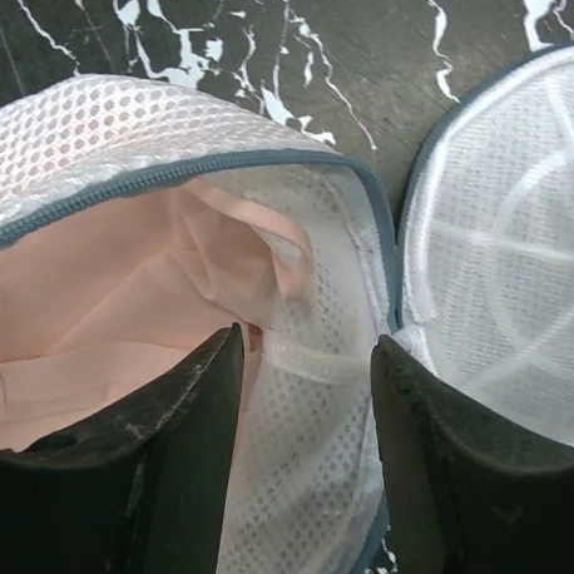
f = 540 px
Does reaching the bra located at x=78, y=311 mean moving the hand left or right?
Left.
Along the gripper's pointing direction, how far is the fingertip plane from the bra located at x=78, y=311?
2.1 centimeters.
